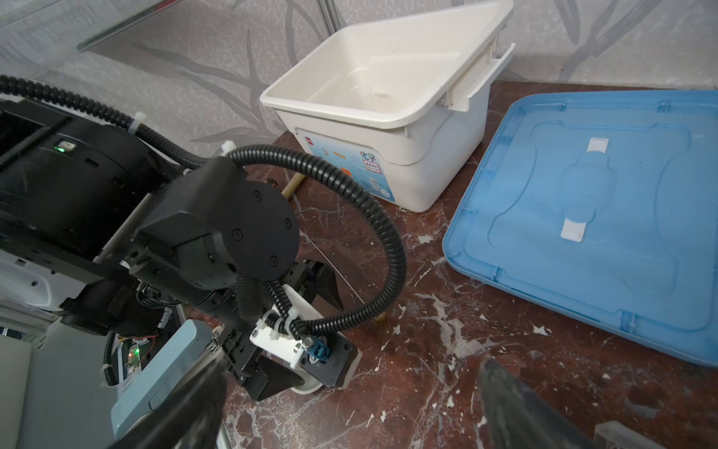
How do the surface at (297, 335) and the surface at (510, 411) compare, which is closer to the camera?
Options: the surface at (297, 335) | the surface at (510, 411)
the surface at (510, 411)
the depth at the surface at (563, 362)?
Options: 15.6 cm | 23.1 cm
23.1 cm
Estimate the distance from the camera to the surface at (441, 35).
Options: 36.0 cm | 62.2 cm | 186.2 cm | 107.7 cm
36.0 cm
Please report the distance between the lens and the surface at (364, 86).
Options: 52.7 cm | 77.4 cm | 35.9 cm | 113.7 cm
52.7 cm
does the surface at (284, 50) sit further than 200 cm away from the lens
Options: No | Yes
No
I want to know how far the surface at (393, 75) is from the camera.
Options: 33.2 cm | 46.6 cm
46.6 cm
